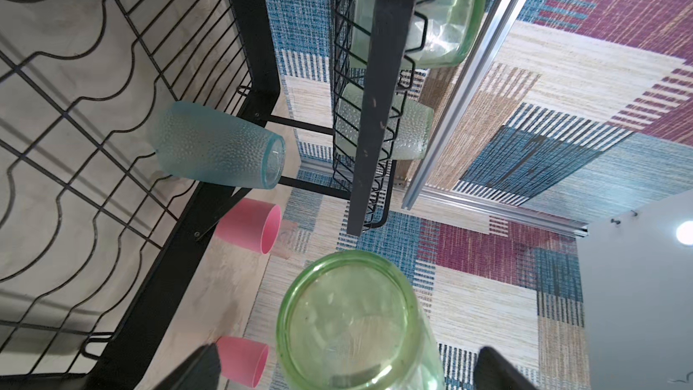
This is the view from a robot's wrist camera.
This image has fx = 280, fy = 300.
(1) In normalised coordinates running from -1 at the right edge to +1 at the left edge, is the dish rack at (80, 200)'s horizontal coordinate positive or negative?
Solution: positive
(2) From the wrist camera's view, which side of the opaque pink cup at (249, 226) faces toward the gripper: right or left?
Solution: right
